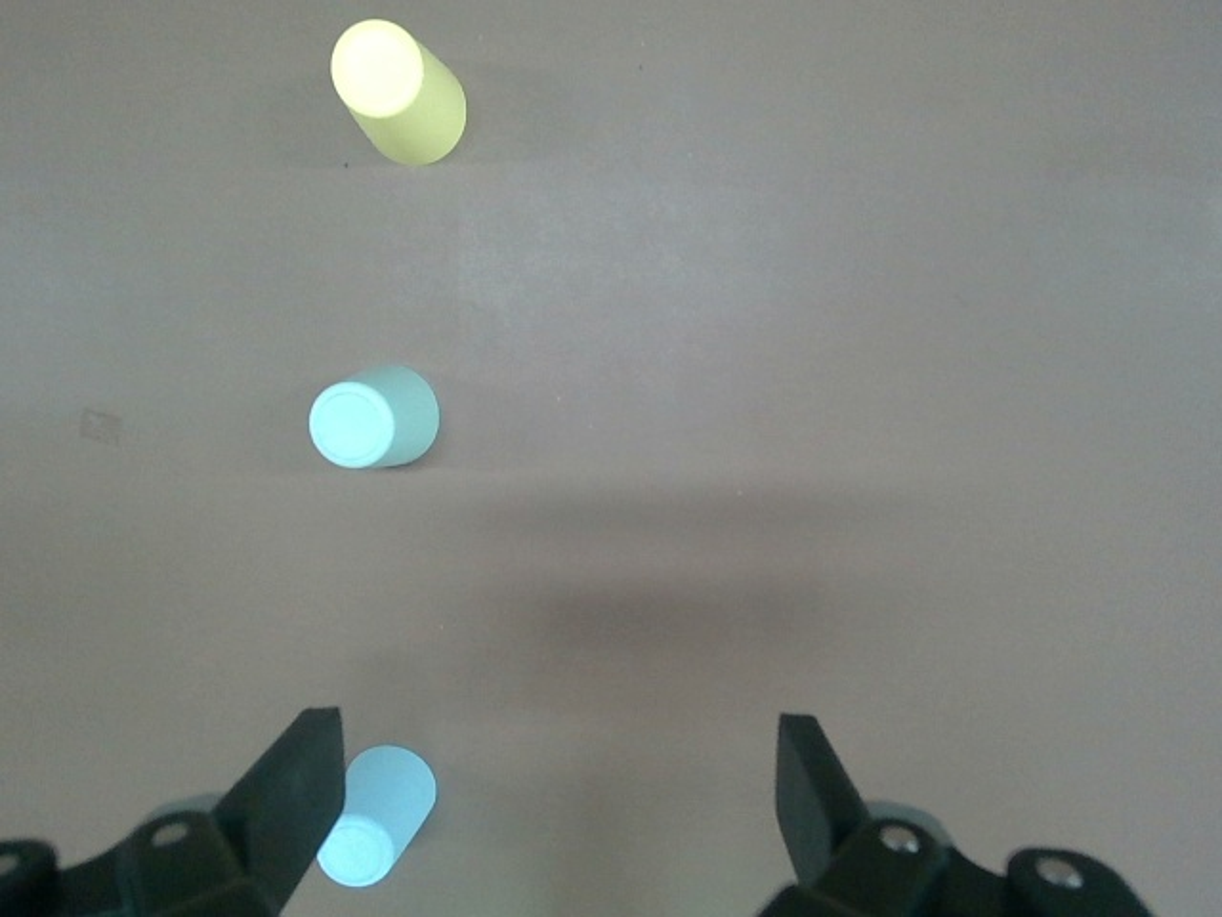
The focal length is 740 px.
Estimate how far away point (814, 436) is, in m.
0.557
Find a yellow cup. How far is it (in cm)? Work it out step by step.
Location: (401, 94)
Endpoints: (340, 37), (451, 148)
Apparent size = sqrt((451 - 340)^2 + (148 - 37)^2) = 157 px
True size: about 9.8 cm
Depth = focal length * true size / apparent size = 740 * 9.8 / 157 = 46.2 cm
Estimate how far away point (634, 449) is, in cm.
56.2
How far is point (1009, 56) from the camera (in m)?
0.516
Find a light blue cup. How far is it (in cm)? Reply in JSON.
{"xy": [375, 419], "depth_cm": 47.8}
